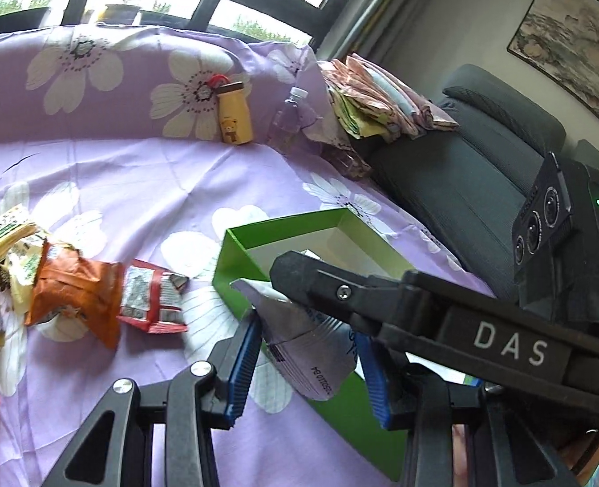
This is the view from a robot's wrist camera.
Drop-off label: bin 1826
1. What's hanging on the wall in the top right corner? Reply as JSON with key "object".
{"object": "framed picture"}
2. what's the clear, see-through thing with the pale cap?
A plastic bottle
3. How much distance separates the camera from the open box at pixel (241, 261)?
0.221 meters from the camera.
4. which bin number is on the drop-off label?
The drop-off label says bin 1826.
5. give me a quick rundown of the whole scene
A black two-jaw gripper is holding a whitish packet over a green-sided open box on a purple floral cloth. More packets lie to the left, with a yellow container and a clear bottle further back. Behind are a pile of folded fabric, a dark sofa and a window.
